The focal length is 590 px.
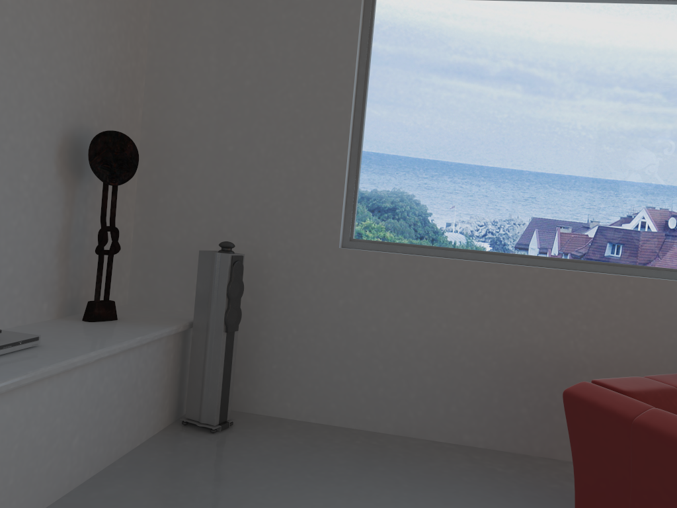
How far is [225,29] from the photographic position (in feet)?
13.3

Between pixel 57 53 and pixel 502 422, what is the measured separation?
3.44 m

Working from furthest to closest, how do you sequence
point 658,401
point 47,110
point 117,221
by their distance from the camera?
point 117,221, point 47,110, point 658,401

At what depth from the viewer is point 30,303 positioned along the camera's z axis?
126 inches

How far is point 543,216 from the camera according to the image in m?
3.82

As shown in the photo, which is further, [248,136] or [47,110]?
[248,136]

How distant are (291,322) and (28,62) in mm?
2170

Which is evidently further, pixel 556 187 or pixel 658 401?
pixel 556 187

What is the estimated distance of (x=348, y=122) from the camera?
3903mm

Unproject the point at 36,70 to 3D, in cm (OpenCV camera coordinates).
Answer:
(-159, -96, 308)

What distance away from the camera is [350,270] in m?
3.92

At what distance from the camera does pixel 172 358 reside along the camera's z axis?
364 cm

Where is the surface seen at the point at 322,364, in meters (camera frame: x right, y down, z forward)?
(-0.11, 0.75, 3.97)

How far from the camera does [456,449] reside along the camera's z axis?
3728mm

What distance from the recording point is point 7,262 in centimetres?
301

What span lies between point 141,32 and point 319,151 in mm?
1496

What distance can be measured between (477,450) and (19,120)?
3.27m

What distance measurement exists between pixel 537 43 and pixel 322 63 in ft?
4.61

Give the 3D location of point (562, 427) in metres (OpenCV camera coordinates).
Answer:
(1.42, 1.10, 3.71)

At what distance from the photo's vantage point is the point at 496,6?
3846mm

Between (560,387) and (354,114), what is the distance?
223 centimetres

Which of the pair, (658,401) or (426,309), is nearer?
(658,401)

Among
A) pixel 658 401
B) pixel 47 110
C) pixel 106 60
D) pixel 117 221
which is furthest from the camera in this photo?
pixel 117 221
